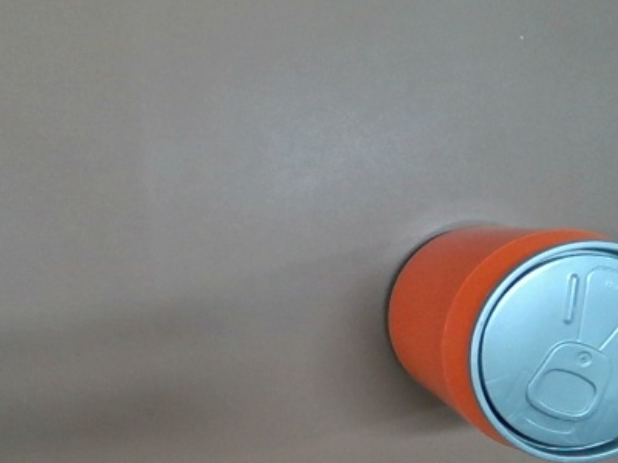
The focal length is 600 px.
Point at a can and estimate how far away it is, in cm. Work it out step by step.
Location: (555, 335)
Endpoints: (498, 440), (584, 231)
Apparent span = sqrt((584 - 498)^2 + (440 - 231)^2) = 226 px
Actual span ≈ 16.7 cm
Distance = focal length * actual span / apparent span = 600 * 16.7 / 226 = 44.3 cm
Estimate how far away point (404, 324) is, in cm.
58.0
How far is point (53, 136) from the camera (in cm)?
61.7
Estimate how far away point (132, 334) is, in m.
0.648
